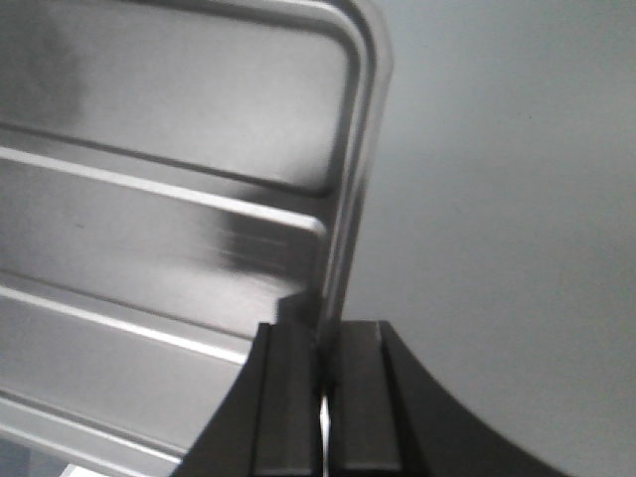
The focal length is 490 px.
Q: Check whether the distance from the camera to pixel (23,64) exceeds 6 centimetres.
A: Yep
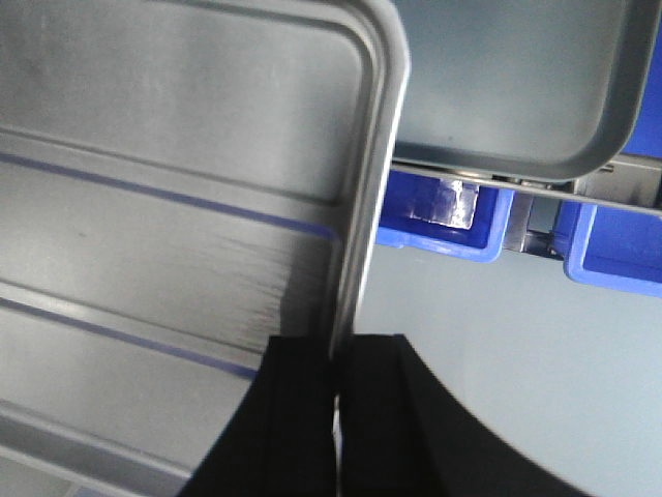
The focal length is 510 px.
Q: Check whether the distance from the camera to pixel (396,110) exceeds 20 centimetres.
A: Nope
